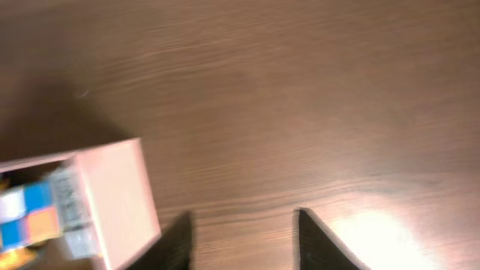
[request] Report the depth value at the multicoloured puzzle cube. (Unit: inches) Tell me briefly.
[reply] Roughly 8.6 in from the viewpoint.
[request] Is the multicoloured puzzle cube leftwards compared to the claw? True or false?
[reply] True
